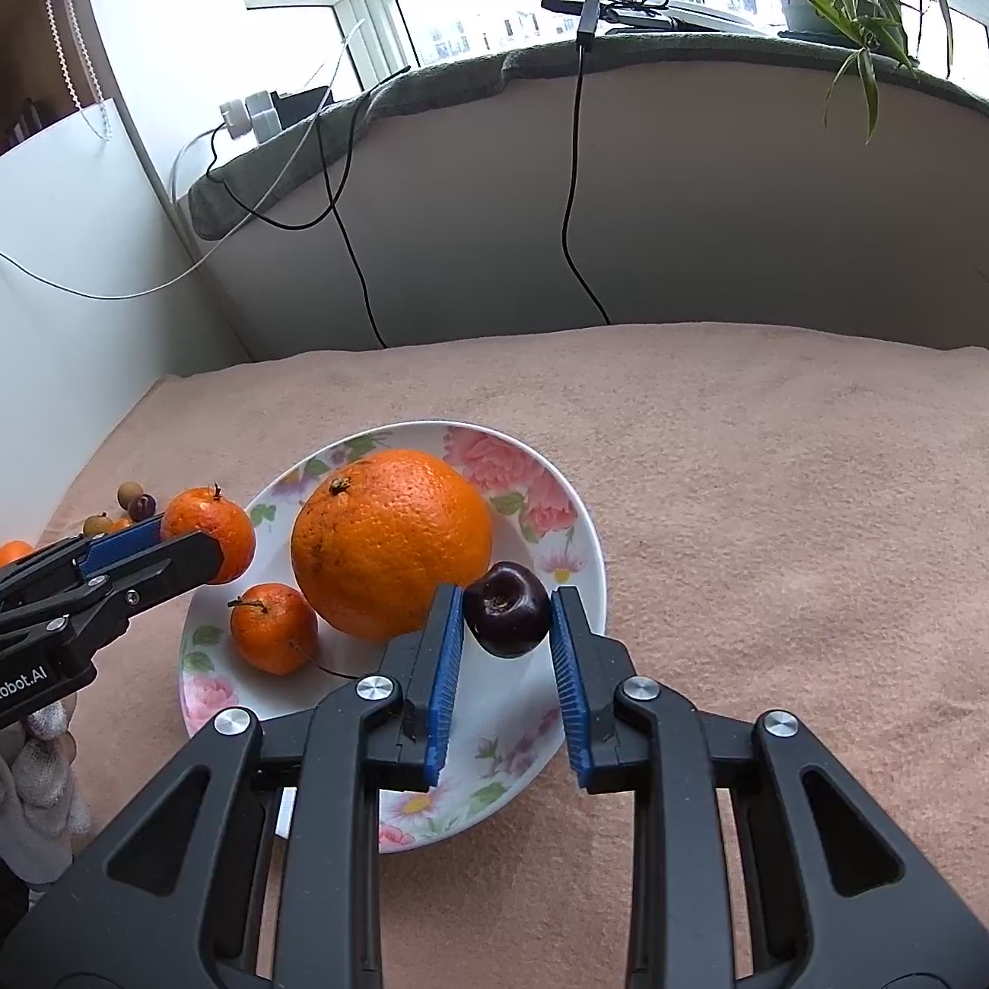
The physical width of the dark cherry at (507,612) comes out to 2.1 cm.
The z-distance from the camera to the floral white plate at (507,716) is 13.0 cm.
The dark cherry at (507,612) lies at roughly 11.0 cm from the camera.
